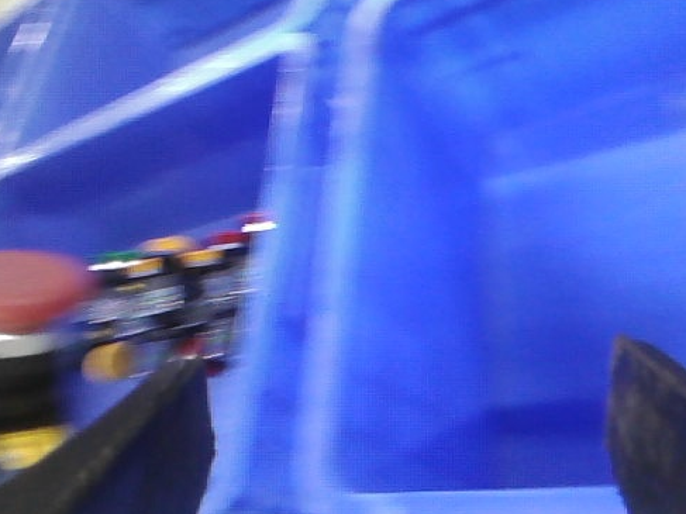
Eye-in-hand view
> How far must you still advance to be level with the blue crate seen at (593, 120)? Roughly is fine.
0.40 m.
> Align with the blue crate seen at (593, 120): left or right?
Right.
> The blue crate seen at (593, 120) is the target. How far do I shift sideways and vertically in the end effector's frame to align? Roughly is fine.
Right 0.14 m and down 0.05 m.
